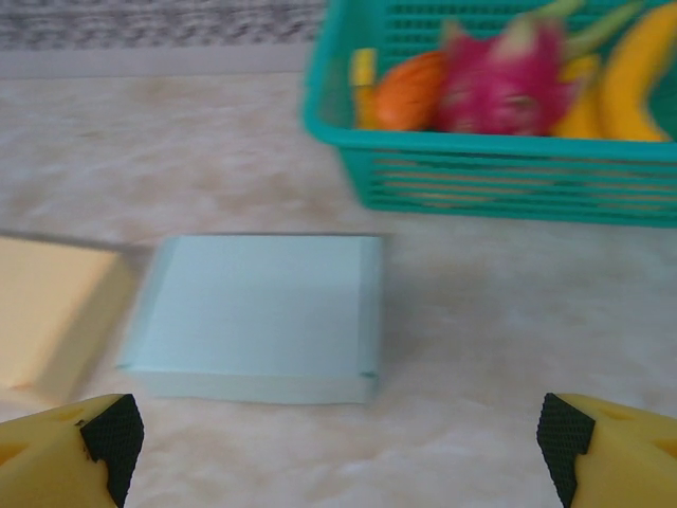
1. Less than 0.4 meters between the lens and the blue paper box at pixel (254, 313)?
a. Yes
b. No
a
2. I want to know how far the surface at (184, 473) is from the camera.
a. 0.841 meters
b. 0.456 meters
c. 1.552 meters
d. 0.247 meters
d
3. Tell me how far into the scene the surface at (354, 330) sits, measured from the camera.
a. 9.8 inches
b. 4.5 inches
a
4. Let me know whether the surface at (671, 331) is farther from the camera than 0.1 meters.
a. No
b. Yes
b
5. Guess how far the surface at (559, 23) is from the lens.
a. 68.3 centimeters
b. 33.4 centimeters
b
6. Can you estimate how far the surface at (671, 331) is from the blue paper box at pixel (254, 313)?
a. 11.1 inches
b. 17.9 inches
a
